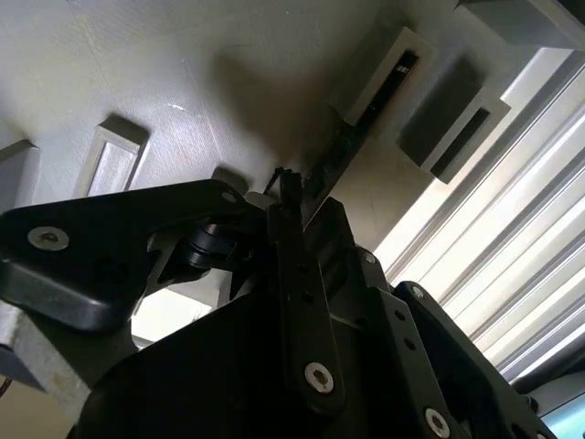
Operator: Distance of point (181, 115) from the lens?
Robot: 5.7 in
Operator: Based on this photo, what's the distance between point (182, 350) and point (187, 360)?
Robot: 0.1 in
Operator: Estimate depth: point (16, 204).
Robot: 6.3 in
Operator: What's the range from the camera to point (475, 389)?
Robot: 3.3 in
